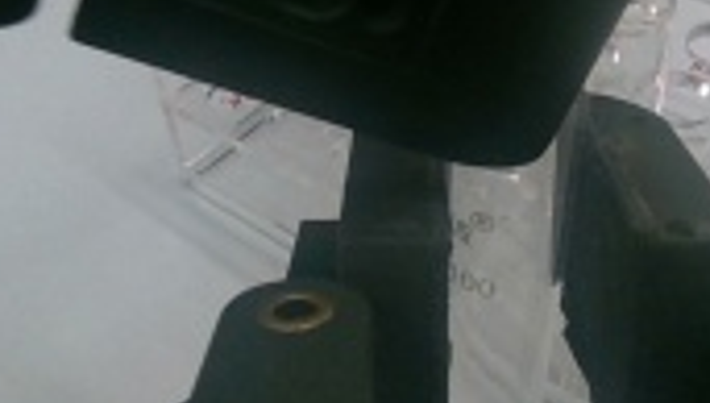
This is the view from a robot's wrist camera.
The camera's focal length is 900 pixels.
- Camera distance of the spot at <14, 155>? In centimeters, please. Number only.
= 30.0
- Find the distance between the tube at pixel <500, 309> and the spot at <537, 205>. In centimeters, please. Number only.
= 1.4
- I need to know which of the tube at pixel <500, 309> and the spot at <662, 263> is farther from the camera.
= tube at pixel <500, 309>
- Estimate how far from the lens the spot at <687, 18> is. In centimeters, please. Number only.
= 20.7
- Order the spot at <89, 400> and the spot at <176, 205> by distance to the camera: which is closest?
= spot at <89, 400>
